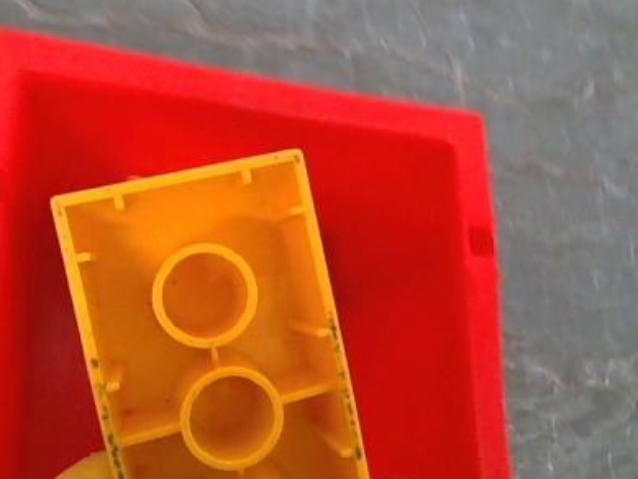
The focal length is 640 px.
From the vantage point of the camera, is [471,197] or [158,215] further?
[471,197]

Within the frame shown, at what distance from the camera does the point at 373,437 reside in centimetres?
18.3

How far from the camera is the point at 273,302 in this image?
0.087 meters

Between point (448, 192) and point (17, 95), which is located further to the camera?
point (448, 192)

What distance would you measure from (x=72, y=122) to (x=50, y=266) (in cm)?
6.1

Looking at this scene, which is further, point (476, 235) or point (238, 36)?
point (238, 36)

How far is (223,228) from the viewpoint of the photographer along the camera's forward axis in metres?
0.086

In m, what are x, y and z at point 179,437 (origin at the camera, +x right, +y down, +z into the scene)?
(-0.018, 0.025, 0.080)

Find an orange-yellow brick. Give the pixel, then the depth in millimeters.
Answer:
(222,406), 82 millimeters

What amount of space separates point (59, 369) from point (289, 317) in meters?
0.123

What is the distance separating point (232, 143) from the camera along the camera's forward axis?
0.519ft

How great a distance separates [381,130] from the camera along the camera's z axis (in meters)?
0.156

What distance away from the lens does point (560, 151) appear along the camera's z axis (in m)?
0.281

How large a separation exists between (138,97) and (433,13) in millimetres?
176

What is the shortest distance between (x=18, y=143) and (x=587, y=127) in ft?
0.800

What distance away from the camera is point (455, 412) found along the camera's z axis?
14.9 cm

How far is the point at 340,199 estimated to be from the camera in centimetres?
18.3

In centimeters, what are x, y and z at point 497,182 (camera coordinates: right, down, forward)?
(7.2, -2.3, 26.4)
